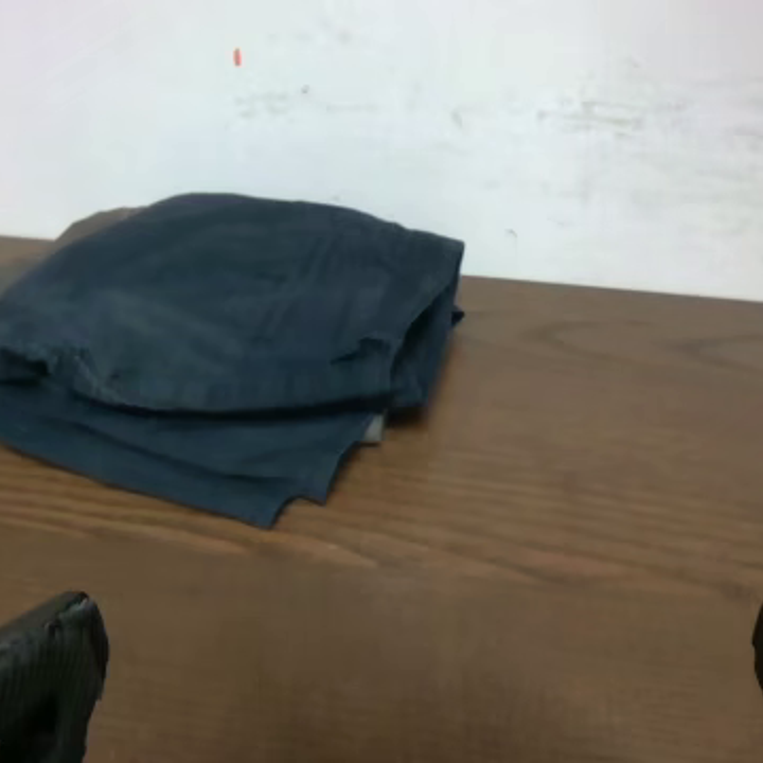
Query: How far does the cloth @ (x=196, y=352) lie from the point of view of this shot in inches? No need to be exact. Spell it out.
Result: fourteen inches
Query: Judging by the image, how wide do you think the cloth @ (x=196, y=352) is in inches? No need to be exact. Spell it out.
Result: ten inches
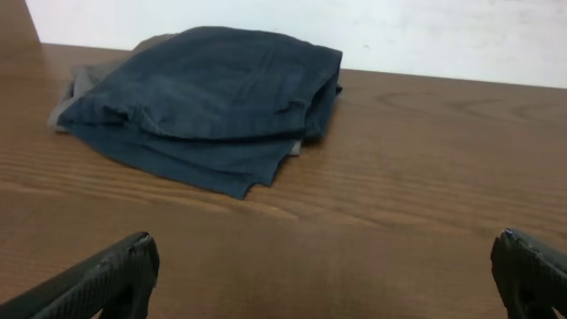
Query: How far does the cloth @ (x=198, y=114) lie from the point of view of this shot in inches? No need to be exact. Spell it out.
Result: fourteen inches
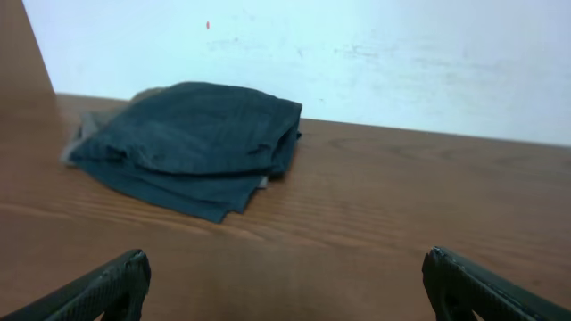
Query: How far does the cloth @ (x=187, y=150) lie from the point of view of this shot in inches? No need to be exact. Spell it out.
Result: fourteen inches
